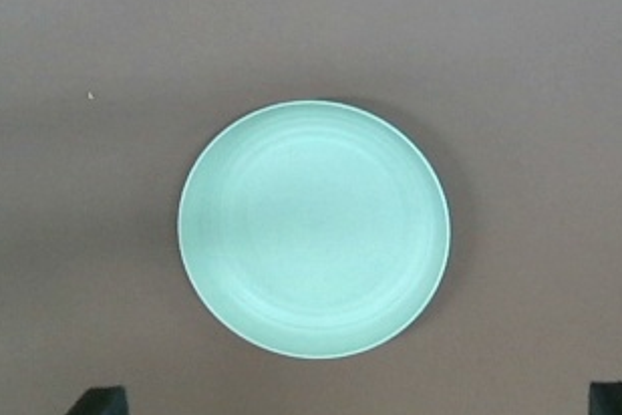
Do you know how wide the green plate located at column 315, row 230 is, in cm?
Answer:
Looks like 22.1 centimetres.
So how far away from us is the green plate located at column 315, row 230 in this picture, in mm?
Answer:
658 millimetres from the camera.
